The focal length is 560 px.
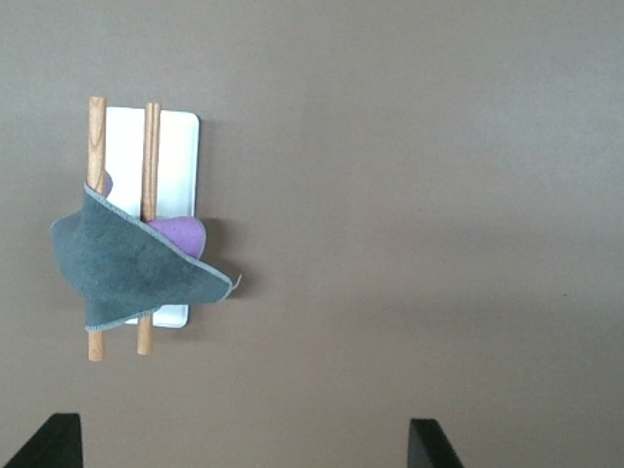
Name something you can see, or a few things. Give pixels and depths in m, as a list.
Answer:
- towel (128, 268): 0.492 m

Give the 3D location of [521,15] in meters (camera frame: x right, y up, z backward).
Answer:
(0.222, 0.232, -0.600)

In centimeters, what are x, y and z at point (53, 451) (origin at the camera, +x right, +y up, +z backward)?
(-6.2, -5.2, -12.9)

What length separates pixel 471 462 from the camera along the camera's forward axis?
661mm

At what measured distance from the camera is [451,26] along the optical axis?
0.599 meters

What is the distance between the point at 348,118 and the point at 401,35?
4.07 inches

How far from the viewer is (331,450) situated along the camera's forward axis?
0.656 meters

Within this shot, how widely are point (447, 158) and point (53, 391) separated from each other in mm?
529

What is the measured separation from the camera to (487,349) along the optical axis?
0.645m

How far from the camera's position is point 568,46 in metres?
0.605

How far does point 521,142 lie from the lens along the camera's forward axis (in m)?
0.617

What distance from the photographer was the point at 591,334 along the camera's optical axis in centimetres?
64.5

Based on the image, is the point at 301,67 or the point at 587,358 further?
the point at 587,358

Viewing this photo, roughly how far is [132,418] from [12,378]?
0.494 feet

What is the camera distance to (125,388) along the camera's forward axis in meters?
0.641

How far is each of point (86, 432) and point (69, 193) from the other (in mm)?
286

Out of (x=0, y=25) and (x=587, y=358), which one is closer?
(x=0, y=25)
